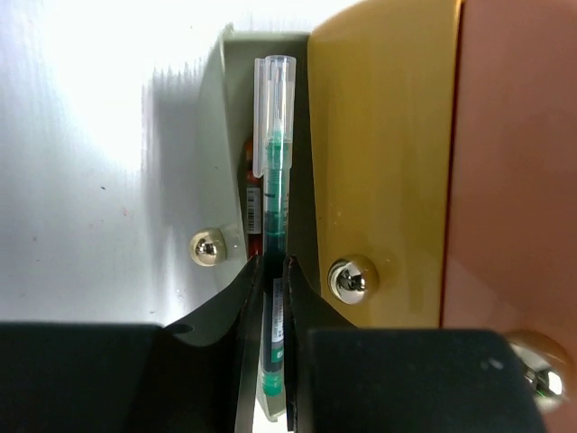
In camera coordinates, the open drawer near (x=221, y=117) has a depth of 16.2 cm.
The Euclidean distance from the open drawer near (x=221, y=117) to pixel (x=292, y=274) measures 8.6 cm.
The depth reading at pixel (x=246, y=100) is 16.1 cm.
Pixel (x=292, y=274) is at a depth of 11.7 cm.
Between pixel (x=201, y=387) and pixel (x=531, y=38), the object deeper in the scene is pixel (x=531, y=38).
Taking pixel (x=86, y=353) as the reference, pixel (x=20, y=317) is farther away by 18.8 cm.
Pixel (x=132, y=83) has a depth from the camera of 21.8 cm.
